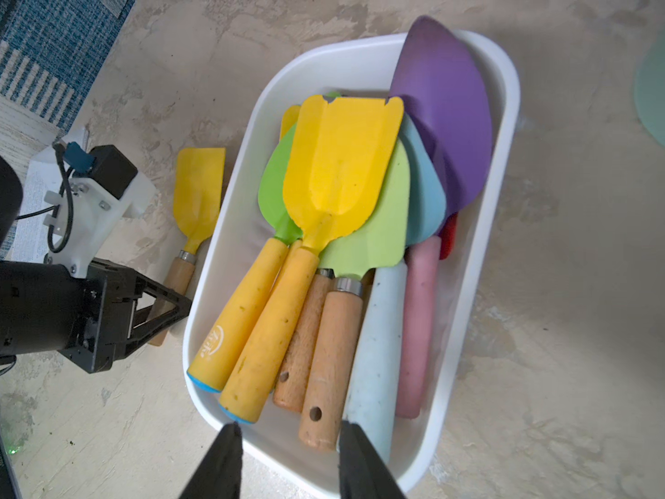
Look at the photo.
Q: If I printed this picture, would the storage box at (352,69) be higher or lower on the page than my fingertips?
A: higher
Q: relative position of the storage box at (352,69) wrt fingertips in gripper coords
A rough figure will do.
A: 4 centimetres to the right, 11 centimetres up, 19 centimetres forward
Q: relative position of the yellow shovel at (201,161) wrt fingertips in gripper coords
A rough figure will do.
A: 9 centimetres to the left, 4 centimetres up, 26 centimetres forward
